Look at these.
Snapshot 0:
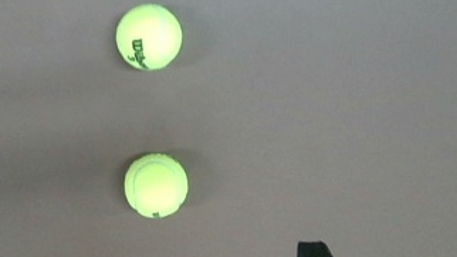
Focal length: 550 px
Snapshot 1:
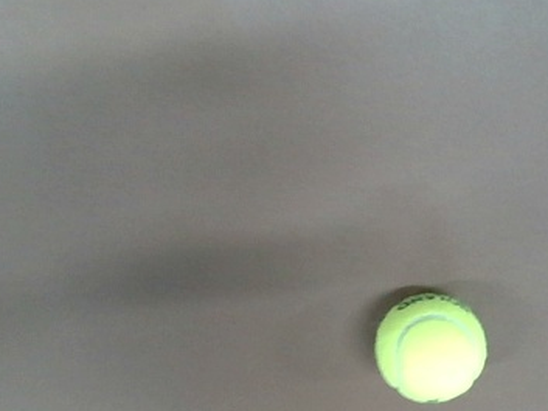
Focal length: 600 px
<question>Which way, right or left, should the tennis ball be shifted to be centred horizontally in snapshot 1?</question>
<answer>left</answer>
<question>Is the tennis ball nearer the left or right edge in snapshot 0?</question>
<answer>left</answer>
